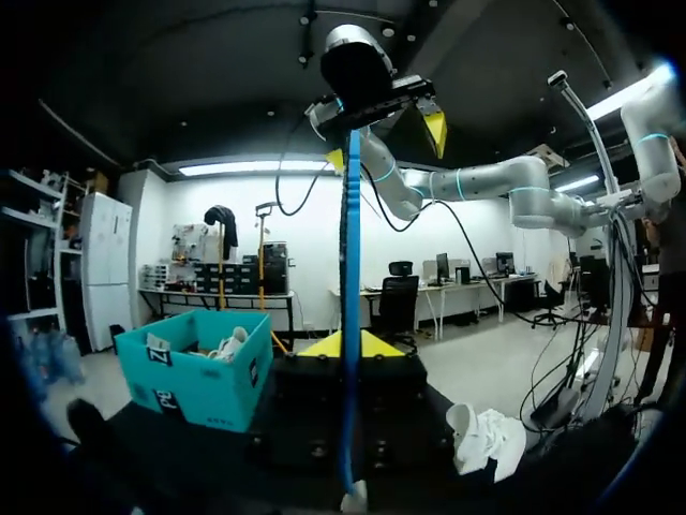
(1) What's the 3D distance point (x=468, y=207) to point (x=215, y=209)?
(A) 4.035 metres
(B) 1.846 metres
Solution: A
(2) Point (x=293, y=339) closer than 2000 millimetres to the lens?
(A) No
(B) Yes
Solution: A
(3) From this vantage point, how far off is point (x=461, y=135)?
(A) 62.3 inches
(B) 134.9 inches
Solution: B
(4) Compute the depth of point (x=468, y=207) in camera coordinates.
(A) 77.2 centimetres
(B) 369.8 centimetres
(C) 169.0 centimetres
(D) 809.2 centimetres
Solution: B
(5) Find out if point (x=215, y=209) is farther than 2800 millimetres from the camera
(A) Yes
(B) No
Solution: B
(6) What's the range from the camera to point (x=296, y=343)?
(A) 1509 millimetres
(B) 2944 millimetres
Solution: B
